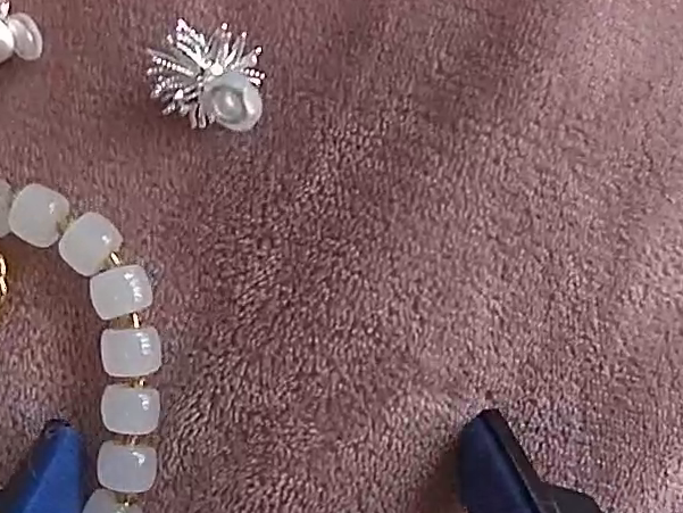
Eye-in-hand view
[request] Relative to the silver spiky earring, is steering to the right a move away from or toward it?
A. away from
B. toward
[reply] A
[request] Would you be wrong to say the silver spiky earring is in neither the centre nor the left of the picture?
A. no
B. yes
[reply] B
